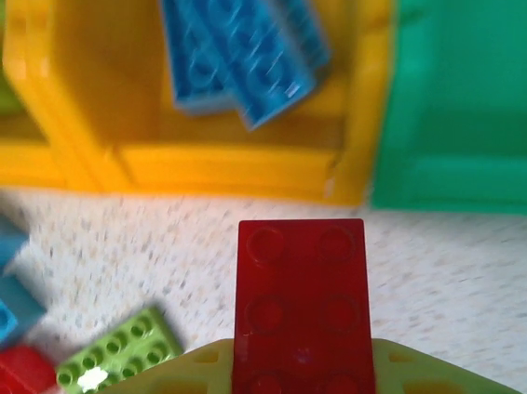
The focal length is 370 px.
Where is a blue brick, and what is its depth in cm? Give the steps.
Location: (249, 44)
Edge pixels: (213, 66), (282, 23)
Span in the image = sqrt((282 - 213)^2 + (66 - 23)^2) = 81 px
Actual span ≈ 3.3 cm
Distance from the camera = focal length * actual span / span in the image = 370 * 3.3 / 81 = 15.1 cm
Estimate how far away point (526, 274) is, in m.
0.181
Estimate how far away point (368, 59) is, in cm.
11.3
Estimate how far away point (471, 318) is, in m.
0.184
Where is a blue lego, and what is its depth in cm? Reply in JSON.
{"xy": [21, 310], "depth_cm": 19.4}
